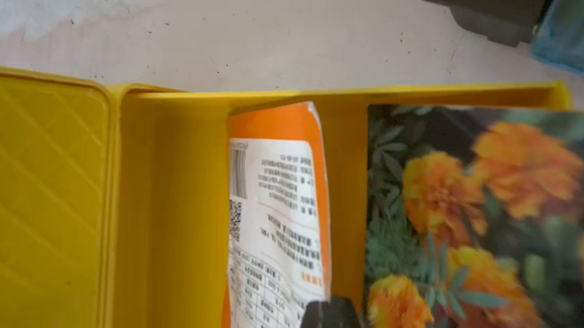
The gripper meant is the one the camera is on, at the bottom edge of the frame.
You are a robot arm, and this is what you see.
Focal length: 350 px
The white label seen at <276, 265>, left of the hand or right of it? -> The answer is left.
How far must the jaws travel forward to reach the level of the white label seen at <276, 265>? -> About 2.1 centimeters, forward only.
